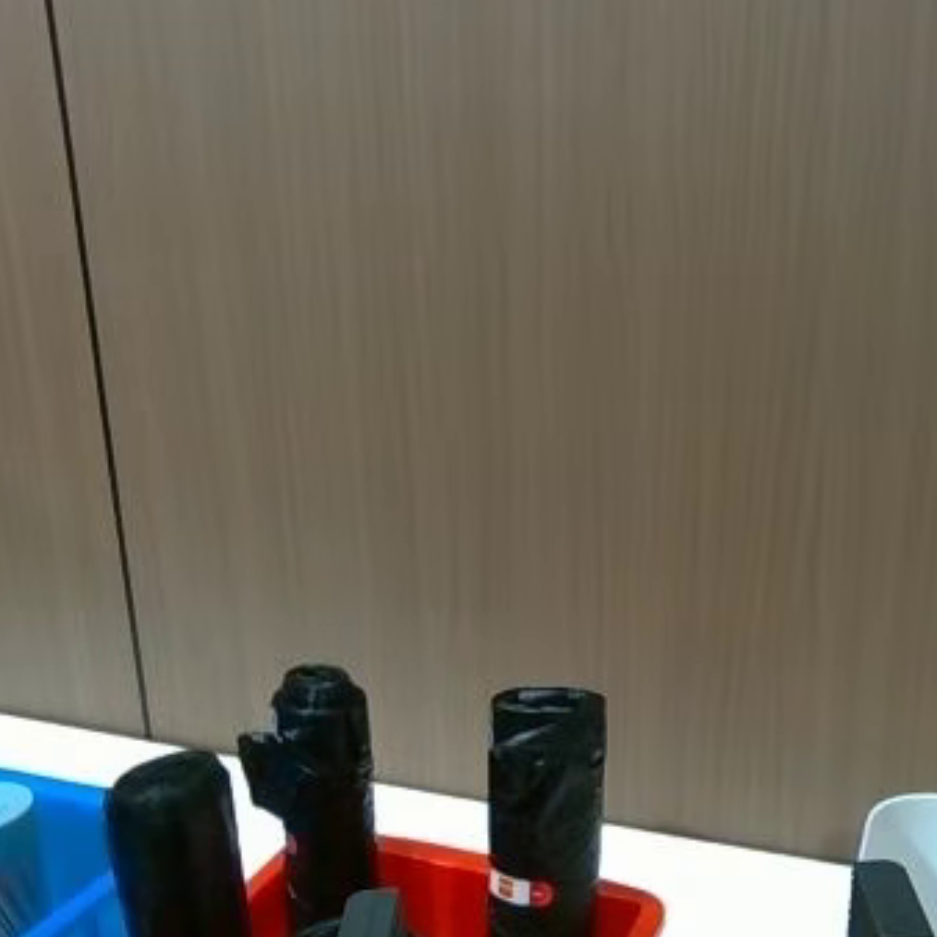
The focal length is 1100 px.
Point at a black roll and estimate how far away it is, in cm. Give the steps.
Location: (547, 733)
Edge pixels: (492, 887), (594, 887)
Apparent size = 594 − 492 = 102 px
Physical size ≈ 4.1 cm
Distance from the camera = focal length × physical size ÷ apparent size = 1100 × 4.1 ÷ 102 = 44.2 cm
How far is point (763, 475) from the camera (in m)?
0.569
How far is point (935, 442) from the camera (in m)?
0.537
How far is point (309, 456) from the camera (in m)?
0.648
